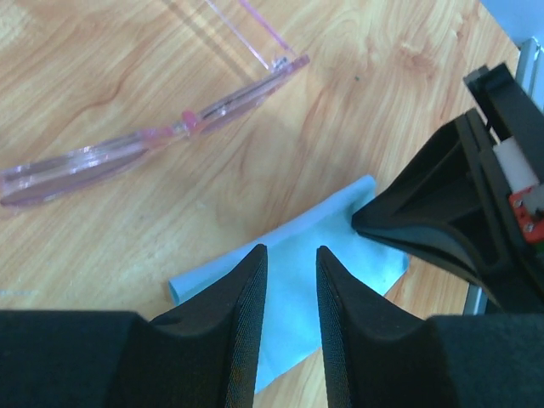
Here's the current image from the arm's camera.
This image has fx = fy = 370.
How far into the scene is point <254, 156>, counting from the camera, in metres? Answer in a sentence.
=> Relative to the camera, point <254, 156> sits at a depth of 0.196 m.
From the camera, how far is point <115, 50>, in metres? Answer in a sentence.
=> Point <115, 50> appears at a camera distance of 0.173 m.
Does point <514, 39> lie beyond 0.19 m of the camera?
=> yes
Report the point-to-point distance between point <254, 156> and point <115, 50>. [metres] Answer in a sentence.
=> From point <254, 156> to point <115, 50> it is 0.082 m.
Order point <487, 43> and point <261, 62> by distance to the camera: which is closest? Answer in a sentence.
=> Weighing point <487, 43> against point <261, 62> for camera distance, the nearer is point <261, 62>.
From the camera, how far is point <340, 157>, in metres? Answer in a sentence.
=> The camera depth at point <340, 157> is 0.225 m.
camera to point <187, 290> distance pls
[metres] Answer in a sentence.
=> Relative to the camera, point <187, 290> sits at a depth of 0.159 m.
What distance is there between point <340, 157> and point <514, 39>, in metres? Answer in a sentence.
=> The distance separating point <340, 157> and point <514, 39> is roughly 0.366 m.
